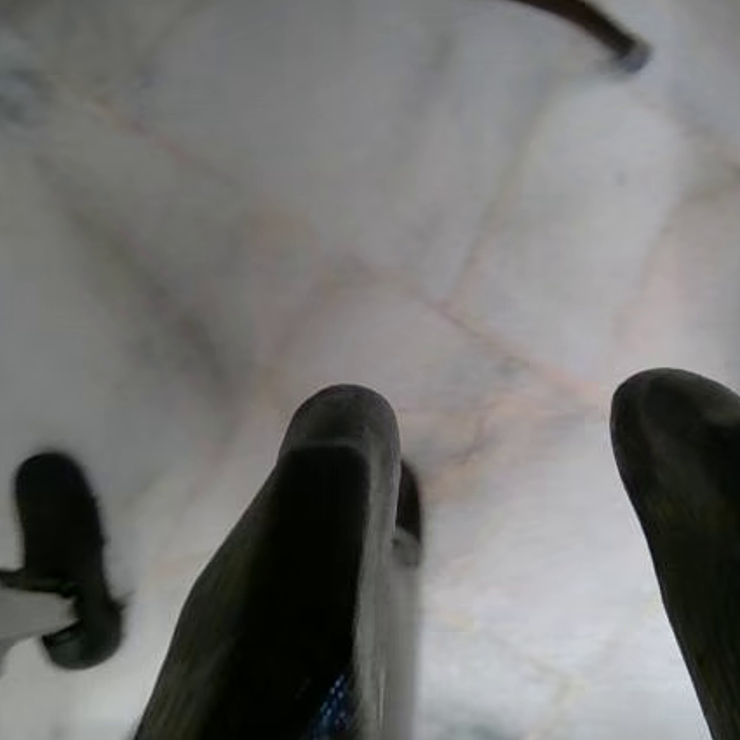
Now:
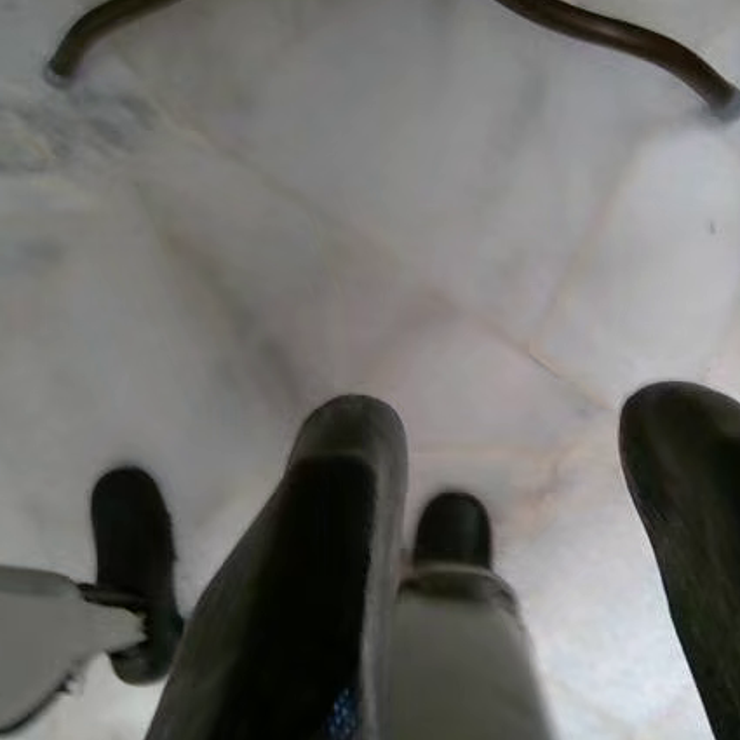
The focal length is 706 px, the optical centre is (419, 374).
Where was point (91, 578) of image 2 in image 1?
[17, 565]
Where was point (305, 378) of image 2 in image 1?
[224, 351]
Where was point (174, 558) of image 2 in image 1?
[104, 541]
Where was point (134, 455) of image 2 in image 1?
[54, 439]
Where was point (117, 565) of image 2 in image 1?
[43, 550]
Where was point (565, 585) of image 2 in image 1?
[495, 542]
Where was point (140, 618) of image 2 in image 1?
[70, 602]
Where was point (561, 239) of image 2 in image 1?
[474, 197]
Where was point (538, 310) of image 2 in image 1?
[455, 270]
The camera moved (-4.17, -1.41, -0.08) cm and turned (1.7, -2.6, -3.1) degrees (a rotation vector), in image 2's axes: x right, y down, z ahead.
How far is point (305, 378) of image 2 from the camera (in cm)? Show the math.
In image 1: (224, 351)
Lens distortion: small
Corrected for the turn = (224, 351) rotated by (-1.7, 2.6, 3.1) degrees = (259, 363)
Parallax in x = 259 - 305 = -46 px
Pixels from centre = 259 - 419 = -160 px
Depth = (focal length * move right - pixels from centre * move ahead) / parallax = (706 * (-4.17) - (-160) * (-0.08)) / (-46) = (-2944.02 - 12.8) / (-46) = -2956.82 / (-46) = 64.3 cm
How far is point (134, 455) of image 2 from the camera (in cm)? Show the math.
In image 1: (54, 439)
Lens distortion: small
Corrected for the turn = (54, 439) rotated by (-1.7, 2.6, 3.1) degrees = (89, 440)
Parallax in x = 89 - 134 = -45 px
Pixels from centre = 89 - 419 = -330 px
Depth = (focal length * move right - pixels from centre * move ahead) / parallax = (706 * (-4.17) - (-330) * (-0.08)) / (-45) = (-2944.02 - 26.4) / (-45) = -2970.42 / (-45) = 66.0 cm
